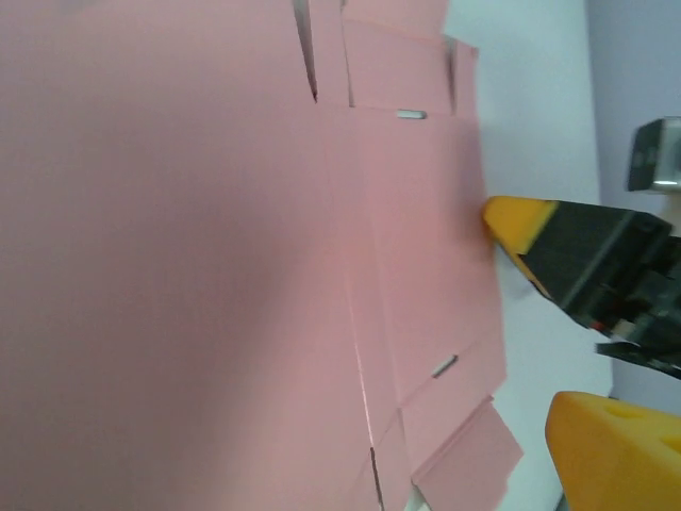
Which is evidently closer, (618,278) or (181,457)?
(181,457)

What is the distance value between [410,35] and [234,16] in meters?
0.131

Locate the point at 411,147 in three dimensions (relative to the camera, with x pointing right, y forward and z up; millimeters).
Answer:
(44, 245, 63)

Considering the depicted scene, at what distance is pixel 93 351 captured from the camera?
0.385ft

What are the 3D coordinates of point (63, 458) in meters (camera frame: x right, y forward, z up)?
(-0.049, 0.073, -0.036)

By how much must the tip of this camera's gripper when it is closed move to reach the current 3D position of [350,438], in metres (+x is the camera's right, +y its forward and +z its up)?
(0.005, 0.106, -0.053)

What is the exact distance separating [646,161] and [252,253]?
0.784 ft

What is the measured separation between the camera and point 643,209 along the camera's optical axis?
59.6 cm

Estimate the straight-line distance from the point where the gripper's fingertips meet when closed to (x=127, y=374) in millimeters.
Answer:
72

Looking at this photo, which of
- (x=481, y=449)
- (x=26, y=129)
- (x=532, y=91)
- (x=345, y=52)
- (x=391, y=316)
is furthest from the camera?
(x=532, y=91)

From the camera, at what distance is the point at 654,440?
0.069 m

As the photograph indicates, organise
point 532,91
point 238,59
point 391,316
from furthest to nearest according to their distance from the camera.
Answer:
1. point 532,91
2. point 391,316
3. point 238,59

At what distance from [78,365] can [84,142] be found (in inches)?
2.46

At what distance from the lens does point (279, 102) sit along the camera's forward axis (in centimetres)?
17.1

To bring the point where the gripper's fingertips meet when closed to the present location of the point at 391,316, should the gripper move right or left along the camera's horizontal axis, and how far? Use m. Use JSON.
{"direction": "right", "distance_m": 0.027}

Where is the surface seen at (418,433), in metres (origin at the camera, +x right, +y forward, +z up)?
(0.048, 0.243, -0.104)

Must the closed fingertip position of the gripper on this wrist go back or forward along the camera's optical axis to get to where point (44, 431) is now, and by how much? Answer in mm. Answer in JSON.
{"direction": "back", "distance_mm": 23}

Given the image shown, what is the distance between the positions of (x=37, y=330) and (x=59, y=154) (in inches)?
1.85

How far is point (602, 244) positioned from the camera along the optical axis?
21.5 centimetres

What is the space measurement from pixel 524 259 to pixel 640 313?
6.9 cm

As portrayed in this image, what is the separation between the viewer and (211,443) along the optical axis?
0.473 ft

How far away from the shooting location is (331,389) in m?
0.190

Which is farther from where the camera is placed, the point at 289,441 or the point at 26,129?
the point at 289,441

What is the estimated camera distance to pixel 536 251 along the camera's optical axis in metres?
0.231

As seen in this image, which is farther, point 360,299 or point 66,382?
point 360,299

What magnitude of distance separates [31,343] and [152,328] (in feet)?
0.104

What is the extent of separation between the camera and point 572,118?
536 millimetres
